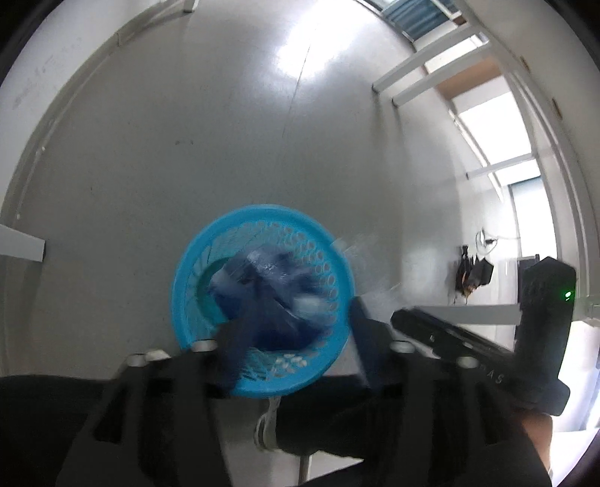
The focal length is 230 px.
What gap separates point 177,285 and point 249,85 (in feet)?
2.106

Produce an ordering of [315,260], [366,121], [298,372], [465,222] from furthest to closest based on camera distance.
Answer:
[465,222] → [366,121] → [315,260] → [298,372]

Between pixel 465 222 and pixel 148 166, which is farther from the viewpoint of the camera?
pixel 465 222

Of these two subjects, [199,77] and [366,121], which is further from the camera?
[366,121]

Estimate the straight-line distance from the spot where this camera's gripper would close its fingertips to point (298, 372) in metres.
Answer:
0.227

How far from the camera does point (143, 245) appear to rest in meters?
0.397

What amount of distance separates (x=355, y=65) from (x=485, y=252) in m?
1.543

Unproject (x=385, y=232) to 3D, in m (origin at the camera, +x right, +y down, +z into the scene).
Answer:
(0.282, -0.054, 0.747)

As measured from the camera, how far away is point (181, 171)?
45.6 cm

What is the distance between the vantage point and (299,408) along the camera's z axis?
0.341 m

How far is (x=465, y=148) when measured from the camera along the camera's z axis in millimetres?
1517

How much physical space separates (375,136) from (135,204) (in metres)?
0.852

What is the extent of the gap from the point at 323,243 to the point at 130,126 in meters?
0.545

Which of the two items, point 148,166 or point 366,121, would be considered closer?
point 148,166

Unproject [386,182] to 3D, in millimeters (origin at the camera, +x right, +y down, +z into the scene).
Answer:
(316, -247, 797)

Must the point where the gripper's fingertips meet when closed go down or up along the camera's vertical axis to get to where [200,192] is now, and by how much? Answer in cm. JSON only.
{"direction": "up", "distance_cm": 16.0}

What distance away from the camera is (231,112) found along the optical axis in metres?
0.532

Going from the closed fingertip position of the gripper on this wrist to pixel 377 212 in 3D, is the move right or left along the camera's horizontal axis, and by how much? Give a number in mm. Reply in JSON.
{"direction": "right", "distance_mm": 251}

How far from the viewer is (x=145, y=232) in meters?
0.401

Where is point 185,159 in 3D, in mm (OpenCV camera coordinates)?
(-272, -208, 463)

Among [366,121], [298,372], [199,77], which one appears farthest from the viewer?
[366,121]

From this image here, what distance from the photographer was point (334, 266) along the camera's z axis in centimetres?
35.9

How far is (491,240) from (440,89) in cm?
147.9

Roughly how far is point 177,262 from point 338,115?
70.5 centimetres

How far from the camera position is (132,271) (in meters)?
0.376

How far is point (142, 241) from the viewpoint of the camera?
1.300 ft

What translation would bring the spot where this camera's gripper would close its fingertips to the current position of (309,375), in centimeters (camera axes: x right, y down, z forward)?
(1.2, 14.8, 16.7)
